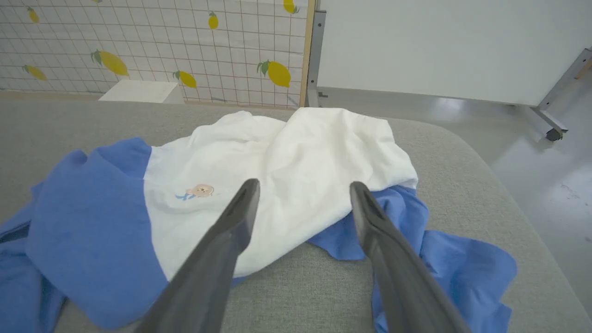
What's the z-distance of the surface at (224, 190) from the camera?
22.7 cm
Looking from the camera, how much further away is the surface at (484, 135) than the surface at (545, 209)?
26.2 cm
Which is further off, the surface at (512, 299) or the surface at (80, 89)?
the surface at (80, 89)
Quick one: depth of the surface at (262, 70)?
80.1 cm
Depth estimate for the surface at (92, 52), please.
75.1 cm
